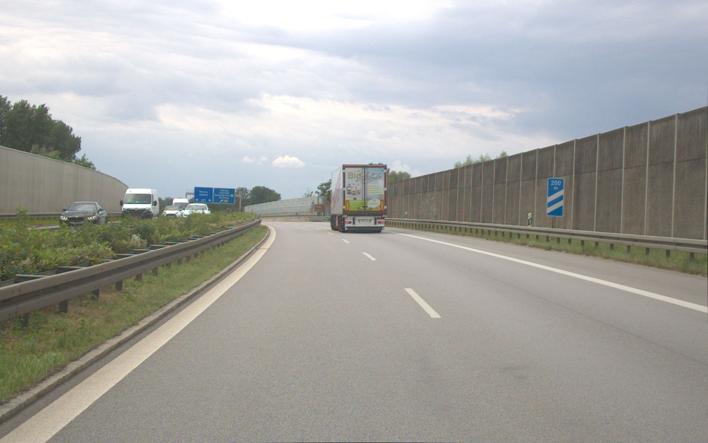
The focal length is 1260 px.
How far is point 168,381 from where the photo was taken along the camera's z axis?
10.8 meters

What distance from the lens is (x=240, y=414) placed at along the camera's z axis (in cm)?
925

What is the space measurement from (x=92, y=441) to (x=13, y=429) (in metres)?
0.75

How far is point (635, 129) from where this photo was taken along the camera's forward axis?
4348cm

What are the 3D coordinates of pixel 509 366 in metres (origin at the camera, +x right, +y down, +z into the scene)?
(1.48, 1.40, 11.88)

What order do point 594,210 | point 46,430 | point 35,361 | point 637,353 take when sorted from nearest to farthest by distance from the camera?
point 46,430, point 35,361, point 637,353, point 594,210

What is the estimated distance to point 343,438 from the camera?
8.17 m

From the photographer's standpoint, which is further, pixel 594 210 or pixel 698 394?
pixel 594 210

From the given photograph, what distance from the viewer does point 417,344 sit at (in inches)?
546

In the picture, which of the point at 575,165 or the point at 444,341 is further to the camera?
the point at 575,165

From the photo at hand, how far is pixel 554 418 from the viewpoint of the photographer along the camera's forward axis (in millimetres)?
9064

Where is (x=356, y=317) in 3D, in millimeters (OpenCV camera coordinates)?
(70, 1353, 17200)

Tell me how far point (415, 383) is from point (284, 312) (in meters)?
7.18

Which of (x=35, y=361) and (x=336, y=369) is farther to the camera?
(x=336, y=369)

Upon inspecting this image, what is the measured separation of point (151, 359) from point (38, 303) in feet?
4.32

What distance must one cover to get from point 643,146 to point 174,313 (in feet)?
92.9

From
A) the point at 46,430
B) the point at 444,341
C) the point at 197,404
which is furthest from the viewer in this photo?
the point at 444,341

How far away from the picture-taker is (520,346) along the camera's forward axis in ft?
44.5

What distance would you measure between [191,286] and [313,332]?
6.63m

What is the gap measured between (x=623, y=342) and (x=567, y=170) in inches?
1633

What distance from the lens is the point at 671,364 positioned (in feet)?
39.5

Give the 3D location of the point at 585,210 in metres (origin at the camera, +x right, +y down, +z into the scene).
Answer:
(9.43, -0.24, 50.96)

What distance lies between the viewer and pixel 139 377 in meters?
11.1
